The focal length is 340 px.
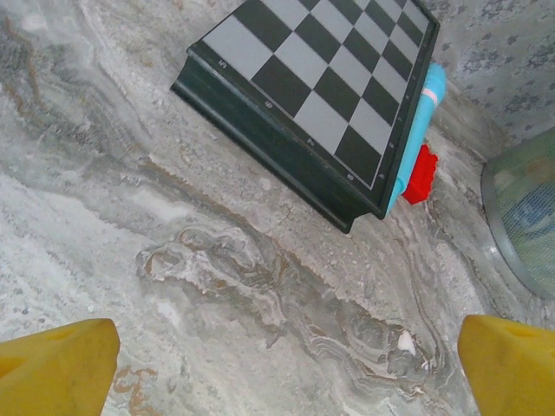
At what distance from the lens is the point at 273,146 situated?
24.9cm

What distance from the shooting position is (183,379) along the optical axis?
0.186 m

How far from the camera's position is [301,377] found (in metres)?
0.224

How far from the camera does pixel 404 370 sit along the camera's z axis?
0.274 meters

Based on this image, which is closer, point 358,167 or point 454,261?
point 358,167

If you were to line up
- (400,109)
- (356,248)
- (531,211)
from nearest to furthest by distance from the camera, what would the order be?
(356,248) → (400,109) → (531,211)

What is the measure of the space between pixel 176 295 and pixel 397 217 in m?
0.226

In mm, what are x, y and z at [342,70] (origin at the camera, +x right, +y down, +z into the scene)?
(53, -120, 295)

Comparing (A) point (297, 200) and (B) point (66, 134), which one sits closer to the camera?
(B) point (66, 134)

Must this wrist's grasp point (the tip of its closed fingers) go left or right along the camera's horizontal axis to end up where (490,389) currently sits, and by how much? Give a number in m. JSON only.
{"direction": "right", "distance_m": 0.048}

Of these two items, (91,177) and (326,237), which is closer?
(91,177)

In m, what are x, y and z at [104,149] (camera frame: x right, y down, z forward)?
(-0.107, -0.036, 0.204)

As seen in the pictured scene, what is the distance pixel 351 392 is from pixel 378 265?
0.345 ft

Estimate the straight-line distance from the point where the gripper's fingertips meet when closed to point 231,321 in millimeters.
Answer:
128

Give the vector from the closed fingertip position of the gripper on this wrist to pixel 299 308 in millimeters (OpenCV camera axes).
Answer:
(11, 36, 148)

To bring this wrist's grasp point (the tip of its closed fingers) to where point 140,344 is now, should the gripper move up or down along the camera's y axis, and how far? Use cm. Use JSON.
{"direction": "down", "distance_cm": 3.8}

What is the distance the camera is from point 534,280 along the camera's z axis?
413 mm

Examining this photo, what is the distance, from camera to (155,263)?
19.8 centimetres

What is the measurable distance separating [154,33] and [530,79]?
1.851 feet

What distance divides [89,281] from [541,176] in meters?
0.472

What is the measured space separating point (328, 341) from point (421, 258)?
0.474 feet

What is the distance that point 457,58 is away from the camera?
52.5cm

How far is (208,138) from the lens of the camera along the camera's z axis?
0.247 meters

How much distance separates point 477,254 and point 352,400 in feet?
0.816

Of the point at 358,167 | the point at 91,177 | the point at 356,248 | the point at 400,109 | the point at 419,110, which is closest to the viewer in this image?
the point at 91,177

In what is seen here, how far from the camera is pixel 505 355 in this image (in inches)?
2.92

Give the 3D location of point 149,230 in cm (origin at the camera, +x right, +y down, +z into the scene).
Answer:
(-7.9, 1.3, 20.2)
